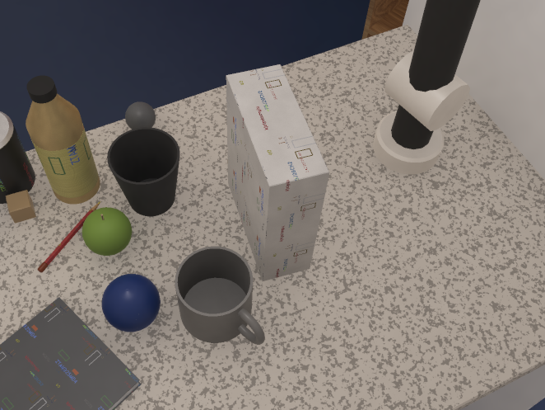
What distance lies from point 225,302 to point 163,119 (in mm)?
309

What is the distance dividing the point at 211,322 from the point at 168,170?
239mm

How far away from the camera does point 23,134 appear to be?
6.308ft

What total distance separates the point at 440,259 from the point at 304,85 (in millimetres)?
342

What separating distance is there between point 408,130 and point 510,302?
0.826 ft

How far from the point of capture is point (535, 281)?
0.813m

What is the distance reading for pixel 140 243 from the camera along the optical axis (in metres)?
0.815

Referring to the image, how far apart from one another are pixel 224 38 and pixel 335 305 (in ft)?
5.223

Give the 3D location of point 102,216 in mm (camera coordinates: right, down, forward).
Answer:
(-204, 14, 760)

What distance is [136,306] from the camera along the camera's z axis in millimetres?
703

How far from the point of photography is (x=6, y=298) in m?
0.765

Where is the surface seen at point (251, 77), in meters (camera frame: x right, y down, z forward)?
(-0.023, -0.140, 0.702)

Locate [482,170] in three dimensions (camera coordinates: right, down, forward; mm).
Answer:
(296, -49, 907)

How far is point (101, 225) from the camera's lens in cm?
76.4

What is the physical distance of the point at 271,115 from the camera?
67.2 cm

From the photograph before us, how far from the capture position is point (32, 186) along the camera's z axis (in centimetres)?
85.0

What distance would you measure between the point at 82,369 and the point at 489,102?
0.675 meters

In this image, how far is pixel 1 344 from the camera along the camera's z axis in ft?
2.354
